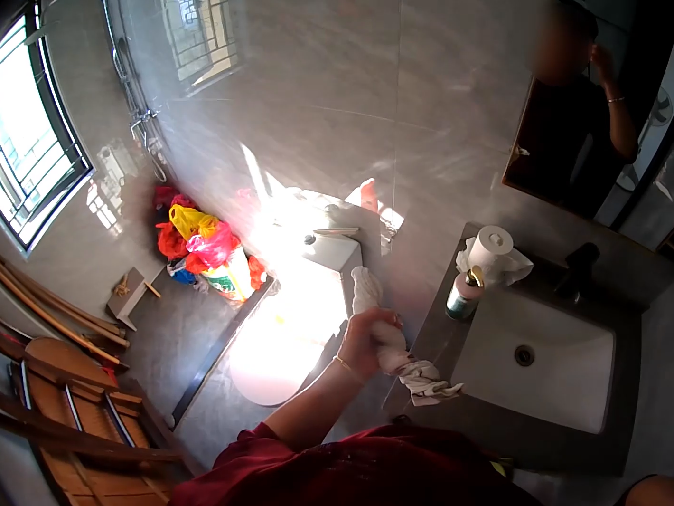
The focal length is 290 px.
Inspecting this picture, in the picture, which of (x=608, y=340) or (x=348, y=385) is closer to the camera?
(x=348, y=385)

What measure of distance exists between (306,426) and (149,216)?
2.079 metres

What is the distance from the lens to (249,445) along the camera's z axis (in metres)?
0.295

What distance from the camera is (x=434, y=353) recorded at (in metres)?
0.536

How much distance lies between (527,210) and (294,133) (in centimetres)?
64.6

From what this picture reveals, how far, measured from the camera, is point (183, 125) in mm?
1132

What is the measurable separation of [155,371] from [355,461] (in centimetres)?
184.7

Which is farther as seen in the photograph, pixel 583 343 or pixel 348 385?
pixel 583 343

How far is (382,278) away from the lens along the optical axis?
1.179 meters

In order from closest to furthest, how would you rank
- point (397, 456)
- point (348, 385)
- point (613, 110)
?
point (397, 456)
point (348, 385)
point (613, 110)

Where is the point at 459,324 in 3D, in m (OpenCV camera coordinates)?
(0.251, 0.151, 0.560)

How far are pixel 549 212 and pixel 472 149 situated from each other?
0.216 metres

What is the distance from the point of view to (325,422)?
36.5cm

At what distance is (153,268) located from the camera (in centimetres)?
185.7

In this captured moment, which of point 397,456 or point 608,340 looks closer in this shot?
point 397,456

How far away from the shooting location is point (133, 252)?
1791mm

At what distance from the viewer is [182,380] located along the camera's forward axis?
1.460 metres

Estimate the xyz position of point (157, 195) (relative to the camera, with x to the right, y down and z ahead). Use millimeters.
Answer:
(-1276, -396, 1754)

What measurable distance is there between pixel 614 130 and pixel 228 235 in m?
1.794

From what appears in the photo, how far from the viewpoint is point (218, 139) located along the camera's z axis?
1028mm

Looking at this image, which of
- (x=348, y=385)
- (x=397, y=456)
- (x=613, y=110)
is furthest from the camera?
(x=613, y=110)

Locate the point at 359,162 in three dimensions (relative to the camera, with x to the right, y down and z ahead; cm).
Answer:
(5.5, -23.3, 73.4)

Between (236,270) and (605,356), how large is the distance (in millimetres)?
1733
